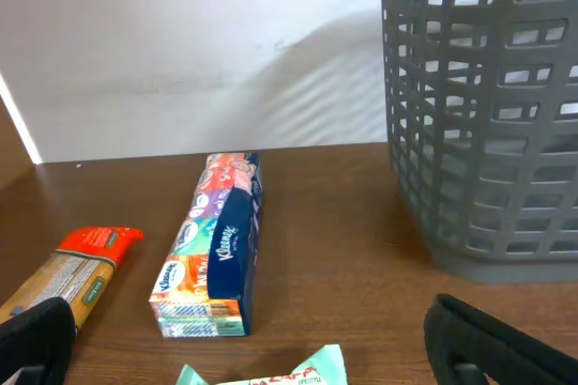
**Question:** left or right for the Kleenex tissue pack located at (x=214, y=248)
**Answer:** left

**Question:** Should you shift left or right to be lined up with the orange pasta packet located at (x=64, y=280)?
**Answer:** left

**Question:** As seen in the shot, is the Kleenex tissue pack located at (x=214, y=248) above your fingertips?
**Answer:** yes

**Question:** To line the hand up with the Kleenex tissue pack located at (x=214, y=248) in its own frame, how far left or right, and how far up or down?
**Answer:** 3.7 cm left / 10.5 cm down

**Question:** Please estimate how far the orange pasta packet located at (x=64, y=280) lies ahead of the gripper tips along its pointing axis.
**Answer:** 18.6 cm

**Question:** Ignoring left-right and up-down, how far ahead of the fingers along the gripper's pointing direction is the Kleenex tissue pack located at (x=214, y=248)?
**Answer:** 18.1 cm

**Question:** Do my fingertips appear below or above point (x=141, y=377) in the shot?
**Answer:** above

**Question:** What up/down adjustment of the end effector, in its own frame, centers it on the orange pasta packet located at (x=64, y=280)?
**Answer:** 14.6 cm down

